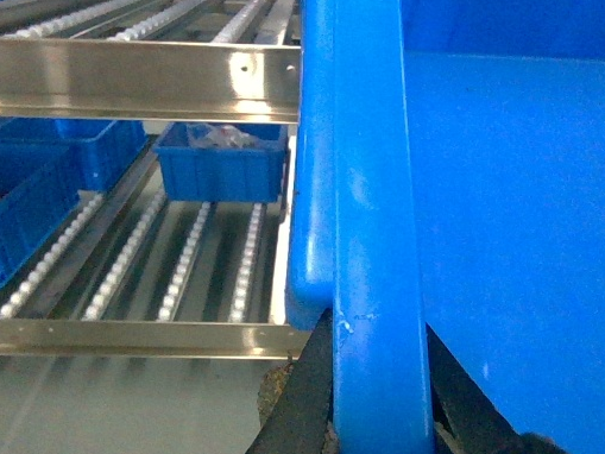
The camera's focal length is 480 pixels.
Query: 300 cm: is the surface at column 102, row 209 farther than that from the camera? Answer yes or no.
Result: no
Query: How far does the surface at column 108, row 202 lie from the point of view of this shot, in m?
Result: Somewhere near 1.446 m.
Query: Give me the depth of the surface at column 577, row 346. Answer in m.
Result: Estimated at 0.232 m.
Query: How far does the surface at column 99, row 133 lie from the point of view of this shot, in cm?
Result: Depth: 145.2 cm.
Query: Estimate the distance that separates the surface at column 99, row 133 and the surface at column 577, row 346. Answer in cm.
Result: Around 146.8 cm.
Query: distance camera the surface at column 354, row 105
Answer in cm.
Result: I'd say 9.6 cm.
